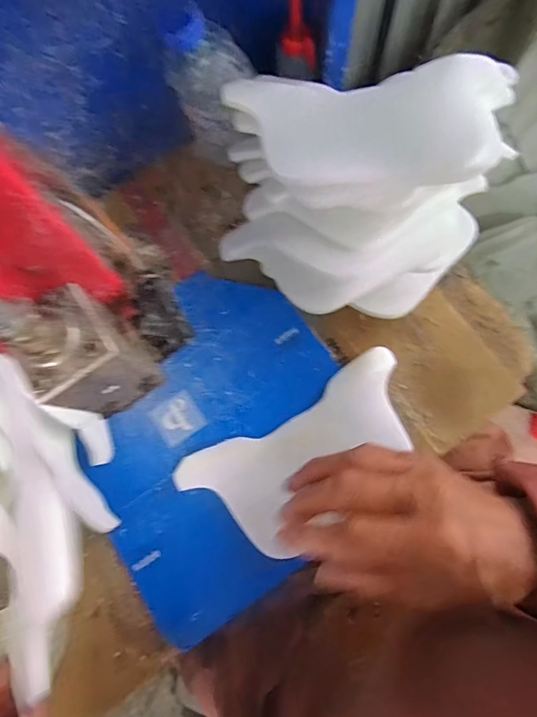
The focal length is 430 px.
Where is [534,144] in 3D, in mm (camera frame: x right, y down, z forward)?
(501, -401, 799)

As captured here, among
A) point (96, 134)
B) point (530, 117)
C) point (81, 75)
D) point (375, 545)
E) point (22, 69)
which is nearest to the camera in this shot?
point (375, 545)

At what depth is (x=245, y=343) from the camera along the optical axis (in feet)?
1.553

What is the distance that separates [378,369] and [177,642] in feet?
1.106

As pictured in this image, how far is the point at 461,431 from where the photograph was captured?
1.483 feet

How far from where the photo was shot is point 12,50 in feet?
1.157

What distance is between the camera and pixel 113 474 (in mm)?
441

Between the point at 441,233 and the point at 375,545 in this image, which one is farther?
the point at 441,233

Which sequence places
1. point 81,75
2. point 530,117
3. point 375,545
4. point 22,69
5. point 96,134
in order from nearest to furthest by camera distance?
point 375,545, point 22,69, point 81,75, point 96,134, point 530,117

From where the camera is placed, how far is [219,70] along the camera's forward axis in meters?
0.407

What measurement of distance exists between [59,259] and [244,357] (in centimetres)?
32.5

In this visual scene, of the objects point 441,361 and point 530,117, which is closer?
point 441,361

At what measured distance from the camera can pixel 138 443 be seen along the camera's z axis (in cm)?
45.3

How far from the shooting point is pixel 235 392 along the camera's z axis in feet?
1.524

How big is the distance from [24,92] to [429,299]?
1.473ft

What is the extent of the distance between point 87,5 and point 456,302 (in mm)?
459

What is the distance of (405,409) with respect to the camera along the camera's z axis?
0.459 m

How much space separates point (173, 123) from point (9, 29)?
19.0 cm

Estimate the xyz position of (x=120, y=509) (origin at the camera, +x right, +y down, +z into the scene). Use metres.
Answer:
(-0.151, 0.154, 0.434)

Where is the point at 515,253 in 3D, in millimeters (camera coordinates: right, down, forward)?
(486, -207, 838)

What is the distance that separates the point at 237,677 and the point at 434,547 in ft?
1.174

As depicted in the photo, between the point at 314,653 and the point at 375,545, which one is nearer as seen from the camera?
the point at 375,545

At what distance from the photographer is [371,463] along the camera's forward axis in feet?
0.831
